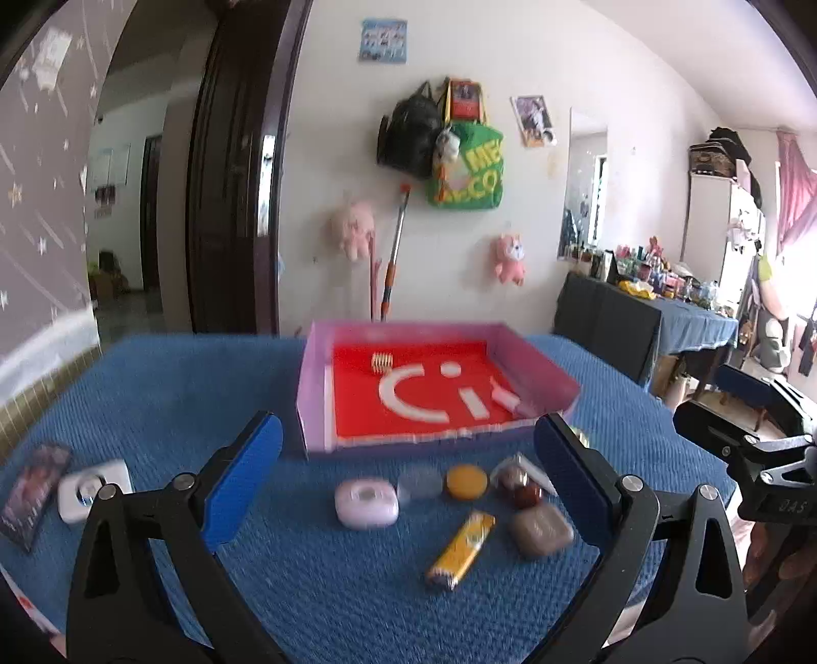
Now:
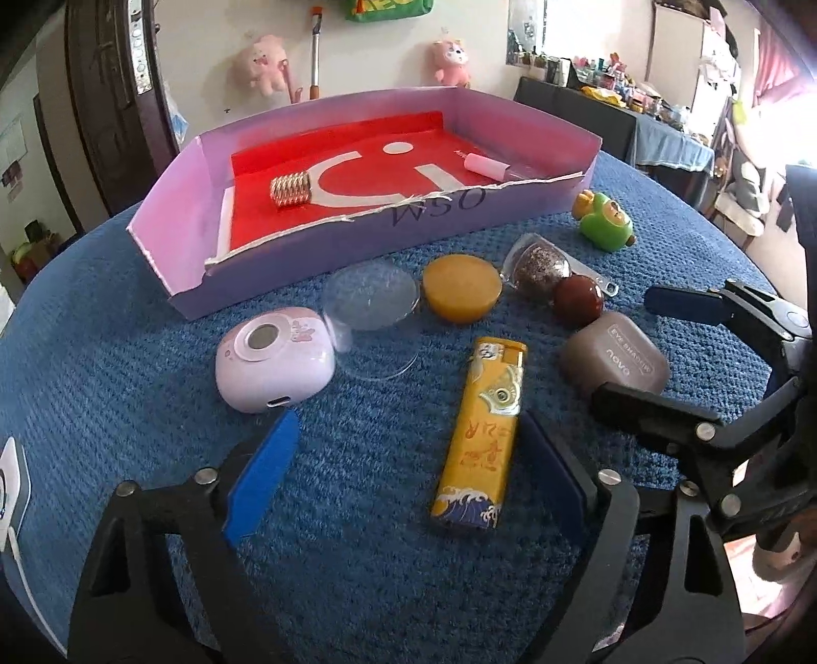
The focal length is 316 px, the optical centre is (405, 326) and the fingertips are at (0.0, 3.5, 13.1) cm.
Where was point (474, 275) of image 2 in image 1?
[473, 479]
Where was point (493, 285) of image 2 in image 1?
[482, 485]
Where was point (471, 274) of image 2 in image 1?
[472, 478]
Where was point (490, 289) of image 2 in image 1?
[480, 487]
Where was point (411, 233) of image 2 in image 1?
[446, 449]
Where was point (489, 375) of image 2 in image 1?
[472, 527]
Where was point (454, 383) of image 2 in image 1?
[453, 527]
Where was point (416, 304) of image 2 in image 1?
[441, 490]
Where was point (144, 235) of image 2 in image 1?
[301, 413]
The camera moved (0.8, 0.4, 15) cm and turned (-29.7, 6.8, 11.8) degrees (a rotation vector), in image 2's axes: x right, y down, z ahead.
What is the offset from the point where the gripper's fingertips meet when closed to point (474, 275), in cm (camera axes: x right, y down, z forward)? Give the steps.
Same point in image 1: (473, 479)
Lens distortion: too large to triangulate
Estimated depth ≈ 14.7 cm
Right of the camera = (x - centre x) · depth / focal length = (474 - 405) · 14.7 / 316 = 3.2 cm
Down from the camera = (y - centre y) · depth / focal length = (275 - 326) · 14.7 / 316 = -2.4 cm
From the fingertips = (right, down, depth) - fingertips = (3.2, -2.4, 14.7) - (0.0, 3.5, 13.1) = (3.2, -5.9, 1.6) cm
If I closed now, would that point be between the fingertips? no
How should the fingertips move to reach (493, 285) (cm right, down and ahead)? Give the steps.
Same point in image 1: (482, 485)
Lens distortion: too large to triangulate
Estimated depth ≈ 14.3 cm
Right of the camera = (x - centre x) · depth / focal length = (493 - 405) · 14.3 / 316 = 4.0 cm
Down from the camera = (y - centre y) · depth / focal length = (285 - 326) · 14.3 / 316 = -1.9 cm
From the fingertips = (right, down, depth) - fingertips = (4.0, -1.9, 14.3) - (0.0, 3.5, 13.1) = (4.0, -5.4, 1.2) cm
If I closed now, would that point be between the fingertips? no
